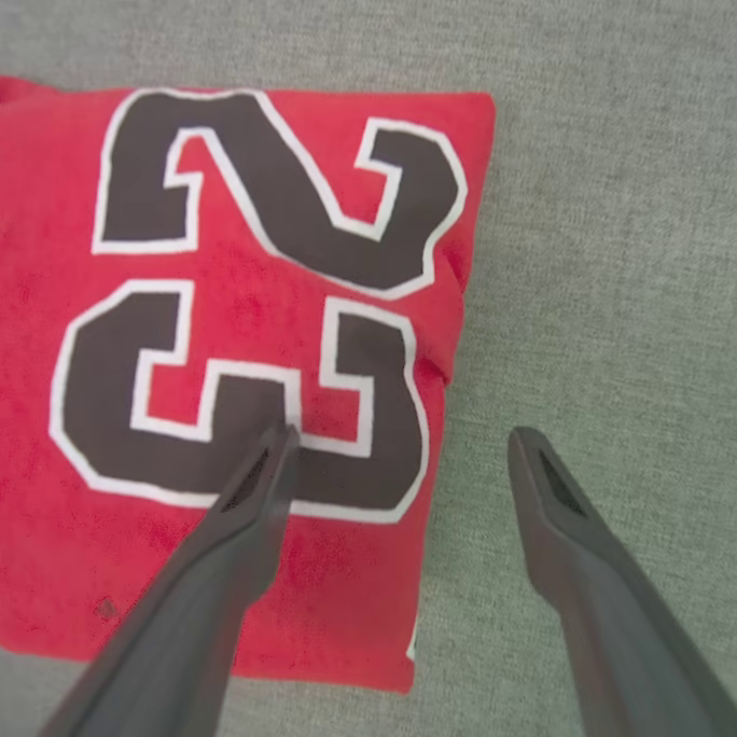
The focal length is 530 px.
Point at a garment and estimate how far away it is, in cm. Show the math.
Pixel: (49, 280)
Edge pixels: (54, 655), (103, 92)
Span in the image = √((103 - 54)² + (655 - 92)²) = 565 px
Physical span ≈ 12.3 cm
Distance = focal length × physical span / span in the image = 530 × 12.3 / 565 = 11.5 cm
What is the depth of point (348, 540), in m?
0.103
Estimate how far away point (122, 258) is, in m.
0.107
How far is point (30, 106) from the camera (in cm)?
12.1
